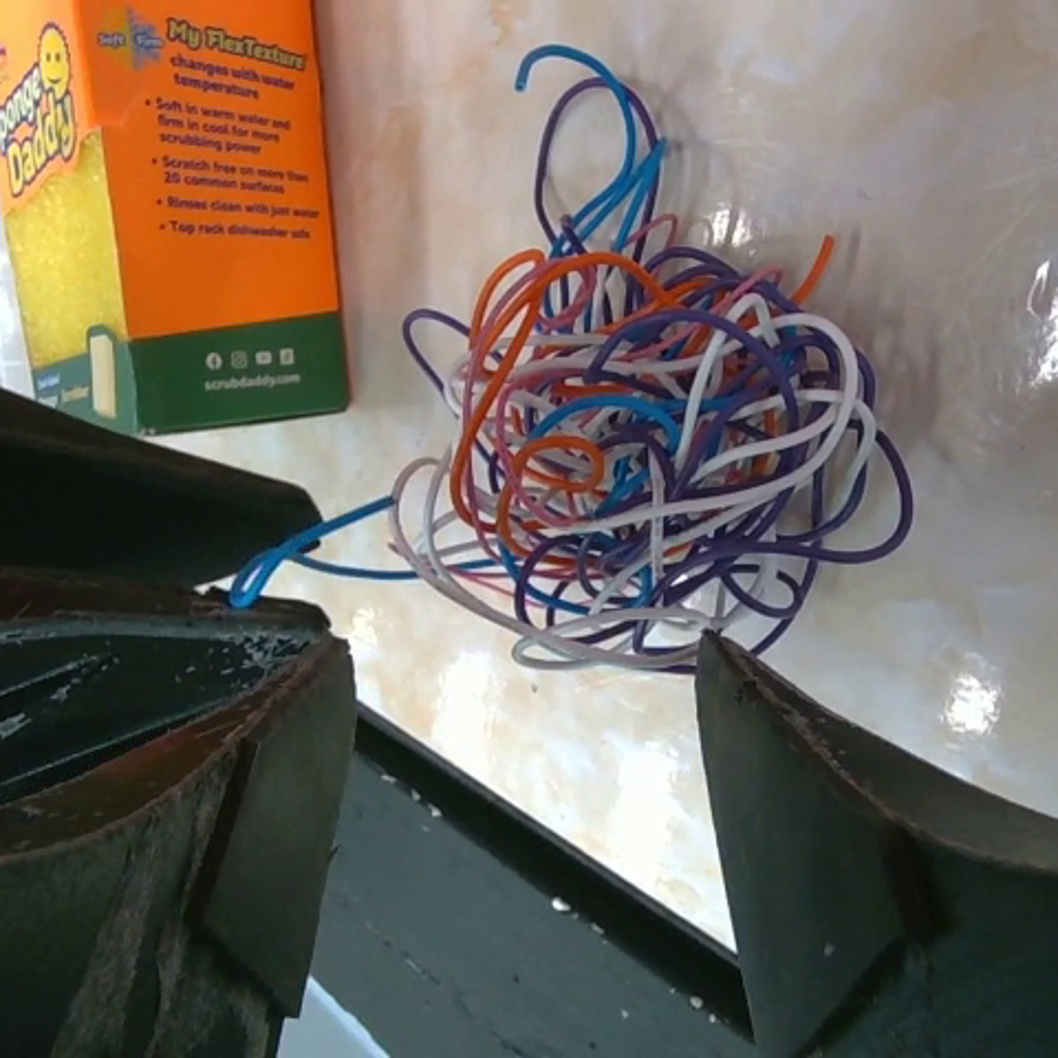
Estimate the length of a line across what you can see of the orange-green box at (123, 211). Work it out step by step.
Physical span ≈ 9.1 cm
Endpoints: (5, 222), (328, 192)
Span in the image = √((328 − 5)² + (222 − 192)²) = 324 px
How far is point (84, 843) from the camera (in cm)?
6.5
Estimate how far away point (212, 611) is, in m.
0.14
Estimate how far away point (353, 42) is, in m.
0.23
